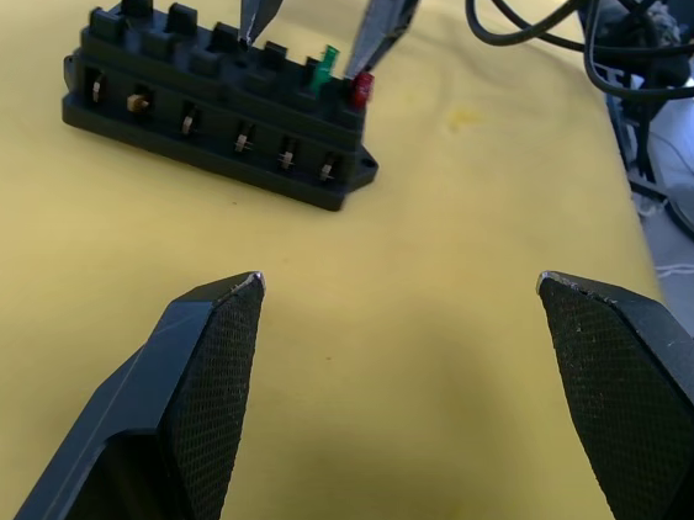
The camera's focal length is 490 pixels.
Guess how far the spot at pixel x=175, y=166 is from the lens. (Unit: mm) Estimated at 174 millimetres.
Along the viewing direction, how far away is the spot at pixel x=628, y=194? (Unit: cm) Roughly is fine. The camera is 23 centimetres from the spot at pixel x=628, y=194.
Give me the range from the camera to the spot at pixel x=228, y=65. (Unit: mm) Depth: 163 millimetres.
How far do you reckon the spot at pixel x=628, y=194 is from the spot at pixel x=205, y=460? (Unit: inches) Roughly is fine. About 9 inches, straight-line.
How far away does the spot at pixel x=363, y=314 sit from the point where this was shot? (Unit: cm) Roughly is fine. 15 centimetres, roughly.
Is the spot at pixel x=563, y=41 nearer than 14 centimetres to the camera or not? no
